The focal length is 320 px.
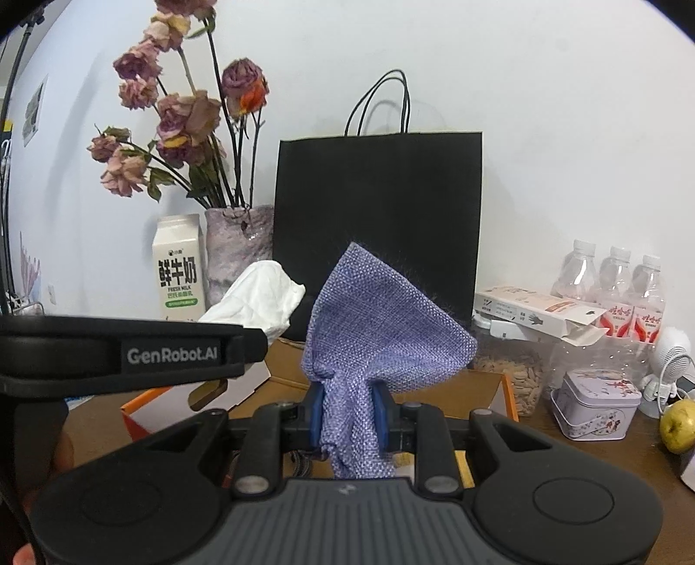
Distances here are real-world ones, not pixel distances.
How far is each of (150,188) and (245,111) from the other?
227 millimetres

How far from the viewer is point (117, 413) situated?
32.8cm

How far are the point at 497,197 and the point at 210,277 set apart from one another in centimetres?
41.8

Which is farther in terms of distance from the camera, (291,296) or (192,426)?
(291,296)

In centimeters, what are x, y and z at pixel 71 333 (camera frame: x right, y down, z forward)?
(-6.6, 0.5, 5.5)

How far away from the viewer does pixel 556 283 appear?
0.383 metres

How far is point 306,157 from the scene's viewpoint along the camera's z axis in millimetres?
357

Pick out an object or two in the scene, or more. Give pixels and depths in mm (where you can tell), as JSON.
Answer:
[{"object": "box", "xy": [486, 386], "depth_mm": 333}, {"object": "yellow-green fruit", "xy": [677, 426]}, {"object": "small tin", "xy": [595, 404], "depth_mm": 278}, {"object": "purple woven cloth", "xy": [373, 321], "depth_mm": 161}]

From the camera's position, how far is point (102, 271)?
756 mm

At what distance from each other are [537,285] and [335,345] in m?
0.370

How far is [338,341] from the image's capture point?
0.157 meters

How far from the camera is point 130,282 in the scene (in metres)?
0.711

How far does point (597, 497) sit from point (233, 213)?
43.5 cm

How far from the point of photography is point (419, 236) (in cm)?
33.0

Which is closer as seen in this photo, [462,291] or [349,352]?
[349,352]

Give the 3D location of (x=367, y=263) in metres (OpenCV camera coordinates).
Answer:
(0.009, -0.024, 0.152)

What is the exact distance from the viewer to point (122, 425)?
1.013 ft
